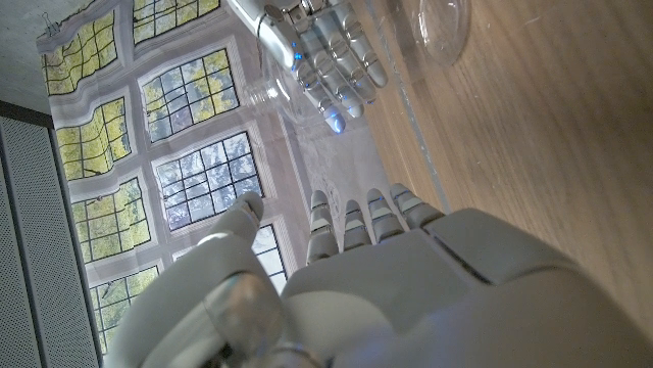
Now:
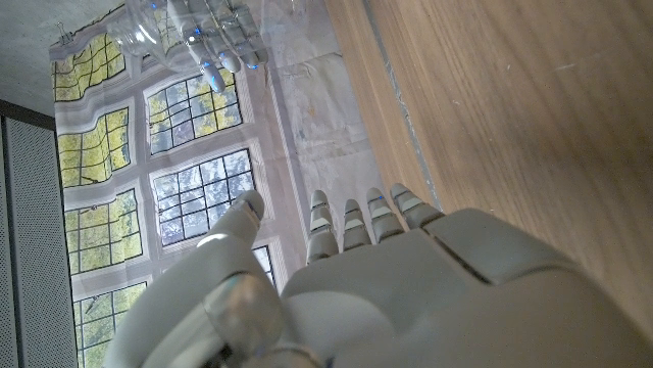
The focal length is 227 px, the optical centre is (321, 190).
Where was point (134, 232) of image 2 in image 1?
[140, 219]
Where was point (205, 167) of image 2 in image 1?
[206, 152]
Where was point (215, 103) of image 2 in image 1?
[211, 88]
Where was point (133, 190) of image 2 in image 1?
[136, 179]
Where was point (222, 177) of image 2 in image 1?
[224, 161]
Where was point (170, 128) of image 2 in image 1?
[168, 115]
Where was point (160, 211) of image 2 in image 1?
[165, 197]
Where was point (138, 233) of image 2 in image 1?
[145, 220]
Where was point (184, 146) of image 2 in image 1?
[183, 133]
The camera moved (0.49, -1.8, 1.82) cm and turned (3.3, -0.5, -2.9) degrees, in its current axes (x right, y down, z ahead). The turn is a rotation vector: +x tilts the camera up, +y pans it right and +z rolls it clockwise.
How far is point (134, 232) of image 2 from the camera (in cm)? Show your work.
Same point in image 1: (140, 219)
Lens distortion: small
With the camera's turn undone = (140, 219) rotated by (-3.3, 0.5, 2.9) degrees = (140, 223)
Parallax in y = 223 - 232 = -9 px, too small to triangulate
Depth ~ 59.1 cm
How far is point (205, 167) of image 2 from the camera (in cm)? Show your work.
Same point in image 1: (206, 152)
Lens distortion: small
With the camera's turn undone = (206, 152) rotated by (-3.3, 0.5, 2.9) degrees = (211, 160)
Parallax in y = 160 - 167 = -7 px, too small to triangulate
Depth ~ 57.2 cm
